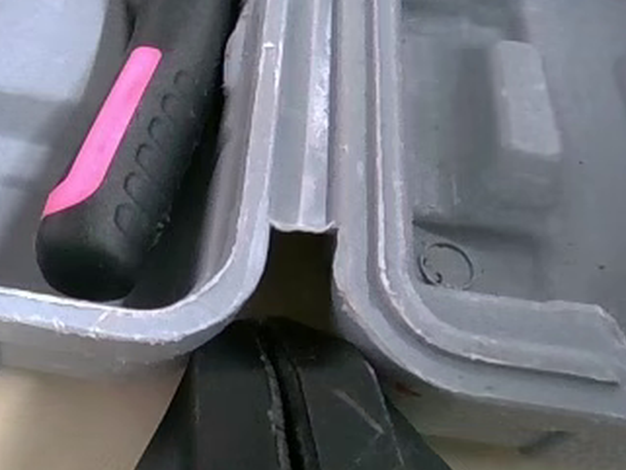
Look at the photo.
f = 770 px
Could you estimate how far the point at (18, 412) is from the camera? roughly 82 mm
Is the point at (455, 332) nearer to the camera than the point at (209, 119), or the other way round? the point at (455, 332)
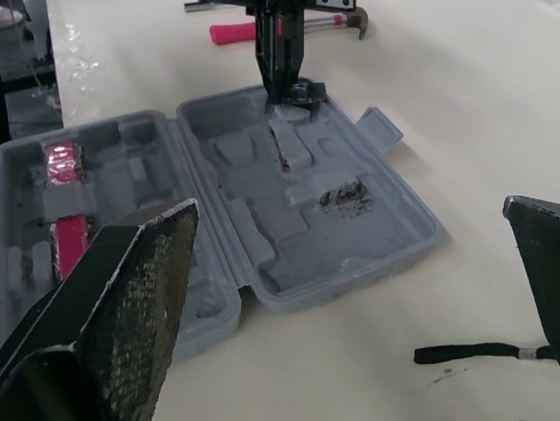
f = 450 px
Could you estimate how far the point at (373, 348) is from the camera? roughly 235 mm
Is the point at (96, 209) nearer to the camera than the point at (424, 396), or the other way round? the point at (424, 396)
